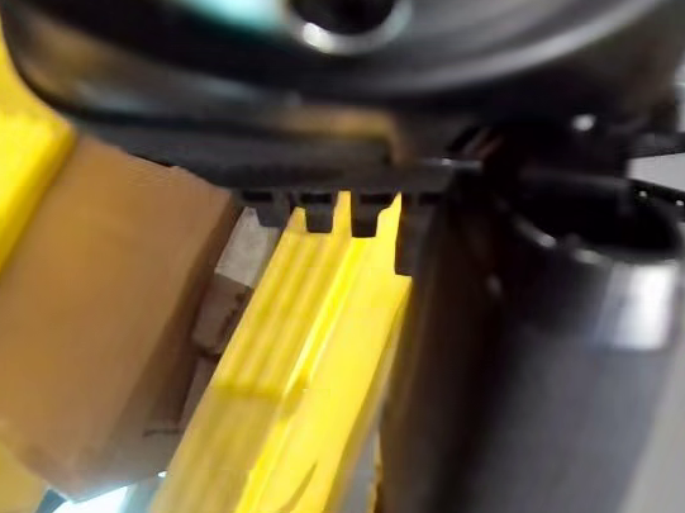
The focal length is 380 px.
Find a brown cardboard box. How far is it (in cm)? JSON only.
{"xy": [75, 351], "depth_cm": 45.1}
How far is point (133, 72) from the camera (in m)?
0.045
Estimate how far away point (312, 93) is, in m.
0.046
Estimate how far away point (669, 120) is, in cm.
5.5
